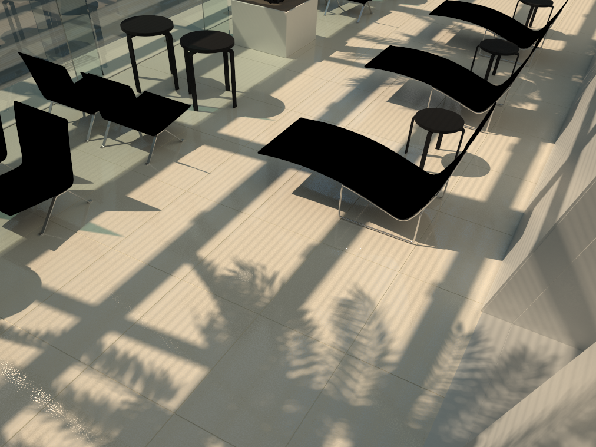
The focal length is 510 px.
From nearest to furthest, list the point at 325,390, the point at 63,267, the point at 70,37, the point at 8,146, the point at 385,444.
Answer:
1. the point at 385,444
2. the point at 325,390
3. the point at 63,267
4. the point at 8,146
5. the point at 70,37

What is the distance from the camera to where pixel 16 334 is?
401cm

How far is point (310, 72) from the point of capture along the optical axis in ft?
27.4

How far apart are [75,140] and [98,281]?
2589 mm

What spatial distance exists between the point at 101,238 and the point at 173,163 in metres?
1.46

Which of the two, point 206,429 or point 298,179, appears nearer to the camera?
point 206,429

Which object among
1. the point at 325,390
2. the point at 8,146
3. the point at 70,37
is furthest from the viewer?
the point at 70,37

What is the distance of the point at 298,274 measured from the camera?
4.71 metres

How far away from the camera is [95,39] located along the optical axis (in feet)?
22.6

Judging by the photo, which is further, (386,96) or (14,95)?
(386,96)

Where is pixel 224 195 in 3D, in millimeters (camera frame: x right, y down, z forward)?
(-787, -286, 5661)

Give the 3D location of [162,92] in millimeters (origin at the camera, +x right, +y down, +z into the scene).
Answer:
(-1875, -1773, 7581)

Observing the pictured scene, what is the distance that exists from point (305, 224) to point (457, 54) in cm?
538

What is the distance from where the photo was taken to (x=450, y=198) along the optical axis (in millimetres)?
5792

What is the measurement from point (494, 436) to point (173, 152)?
16.8 feet

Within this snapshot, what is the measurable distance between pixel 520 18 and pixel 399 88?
4363 mm

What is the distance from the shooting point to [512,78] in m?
7.01

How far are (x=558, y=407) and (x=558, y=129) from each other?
6.30 meters

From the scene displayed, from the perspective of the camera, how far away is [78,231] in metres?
5.09

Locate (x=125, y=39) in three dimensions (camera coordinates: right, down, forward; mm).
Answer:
(-2472, -2583, 7986)

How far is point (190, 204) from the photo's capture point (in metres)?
5.51

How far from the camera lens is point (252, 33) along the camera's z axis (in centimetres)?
882

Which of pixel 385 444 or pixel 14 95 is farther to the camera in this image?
pixel 14 95
